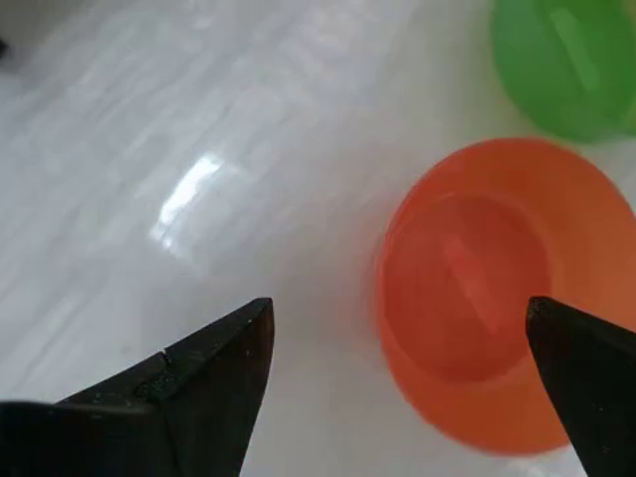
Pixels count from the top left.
The Euclidean distance from pixel (x=305, y=425) to the red-orange bowl near (x=512, y=286) measures 0.11 metres.
Measured in 3D, the distance from pixel (x=41, y=225) to pixel (x=117, y=321) is 0.05 metres.
The camera is separated from the red-orange bowl near (x=512, y=286) by 0.20 metres.
The distance between the lens and pixel (x=371, y=341) is 0.19 metres.
